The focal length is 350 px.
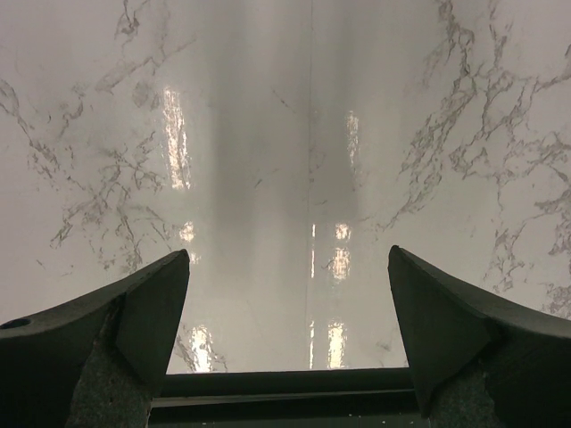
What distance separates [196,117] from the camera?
6.70 inches

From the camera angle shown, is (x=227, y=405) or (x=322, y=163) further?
(x=227, y=405)

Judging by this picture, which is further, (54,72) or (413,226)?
(413,226)

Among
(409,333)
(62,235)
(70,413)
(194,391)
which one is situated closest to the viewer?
(70,413)

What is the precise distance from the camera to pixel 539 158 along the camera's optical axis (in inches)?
7.30

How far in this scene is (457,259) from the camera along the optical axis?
204mm

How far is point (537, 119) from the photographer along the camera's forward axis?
178 mm

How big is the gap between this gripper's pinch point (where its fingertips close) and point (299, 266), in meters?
0.053

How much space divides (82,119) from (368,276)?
0.565 feet

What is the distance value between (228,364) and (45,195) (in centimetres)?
14.3

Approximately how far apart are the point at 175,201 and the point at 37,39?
9.4 cm

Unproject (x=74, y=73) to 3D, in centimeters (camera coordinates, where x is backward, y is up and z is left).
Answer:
(-16.1, 6.6, 10.0)

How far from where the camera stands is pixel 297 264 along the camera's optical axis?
200 millimetres

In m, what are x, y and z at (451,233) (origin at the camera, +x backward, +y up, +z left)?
(-0.198, -0.010, -0.092)

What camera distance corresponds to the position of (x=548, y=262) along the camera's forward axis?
8.17 inches

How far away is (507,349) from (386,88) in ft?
0.443

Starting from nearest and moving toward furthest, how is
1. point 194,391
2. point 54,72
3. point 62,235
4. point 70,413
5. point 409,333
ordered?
point 70,413, point 409,333, point 54,72, point 62,235, point 194,391

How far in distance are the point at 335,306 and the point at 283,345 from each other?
0.042m

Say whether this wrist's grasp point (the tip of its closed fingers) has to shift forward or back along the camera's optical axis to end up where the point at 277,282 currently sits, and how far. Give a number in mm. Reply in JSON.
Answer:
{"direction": "forward", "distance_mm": 54}

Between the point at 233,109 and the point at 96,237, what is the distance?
0.334 feet

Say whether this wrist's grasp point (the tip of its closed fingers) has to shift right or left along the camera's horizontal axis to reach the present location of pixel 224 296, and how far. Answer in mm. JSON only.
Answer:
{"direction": "left", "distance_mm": 37}

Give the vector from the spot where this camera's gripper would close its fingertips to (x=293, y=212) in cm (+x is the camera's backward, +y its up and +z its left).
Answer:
(-4.0, 2.0, -0.3)

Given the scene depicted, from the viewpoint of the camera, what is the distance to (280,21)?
15.8 cm

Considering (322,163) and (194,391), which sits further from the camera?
(194,391)

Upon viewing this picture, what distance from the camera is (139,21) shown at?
0.509 feet

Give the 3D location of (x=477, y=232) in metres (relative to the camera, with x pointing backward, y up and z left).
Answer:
(-0.198, -0.010, -0.107)

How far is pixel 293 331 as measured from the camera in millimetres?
215
